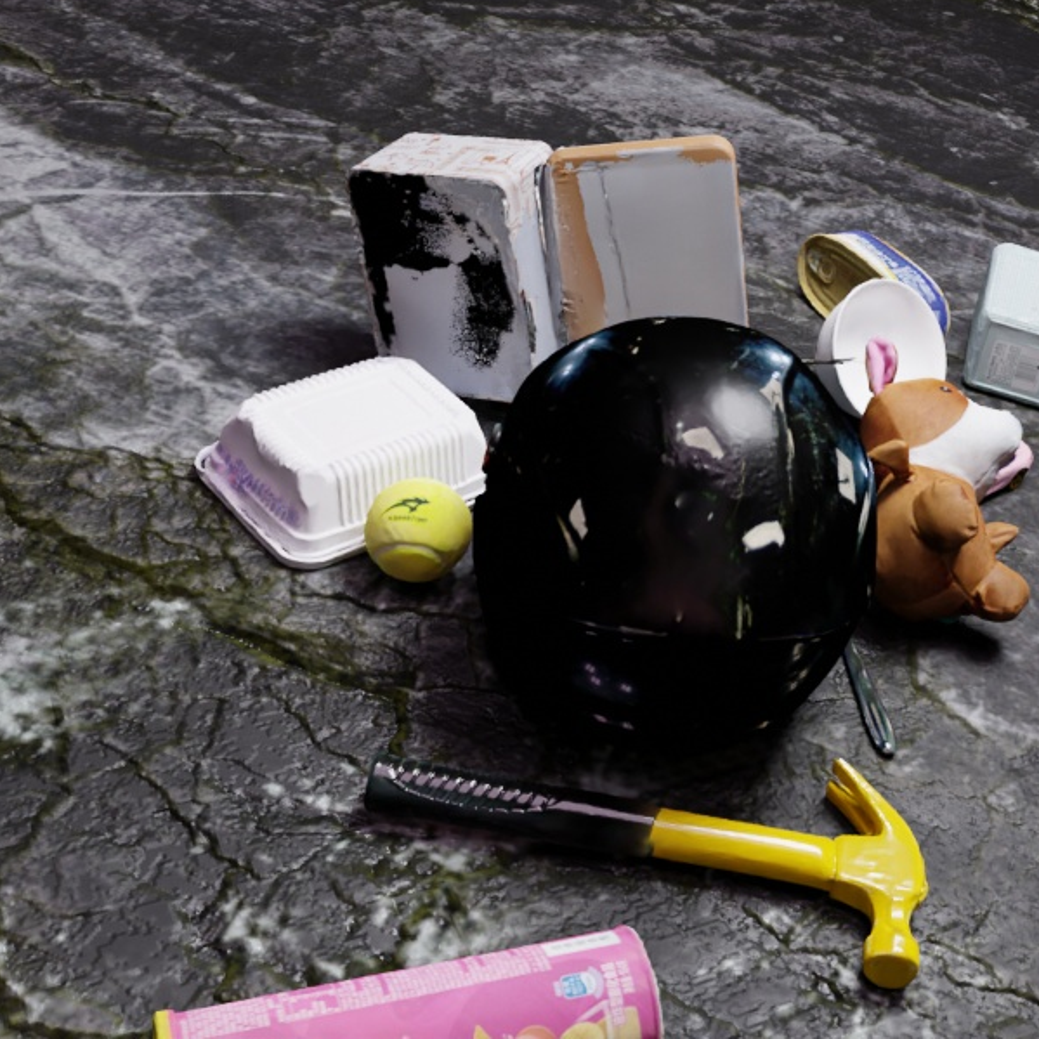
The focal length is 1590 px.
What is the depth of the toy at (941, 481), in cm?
107.7
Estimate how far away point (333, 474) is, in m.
1.020
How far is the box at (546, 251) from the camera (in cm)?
112.2
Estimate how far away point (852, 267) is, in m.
1.326
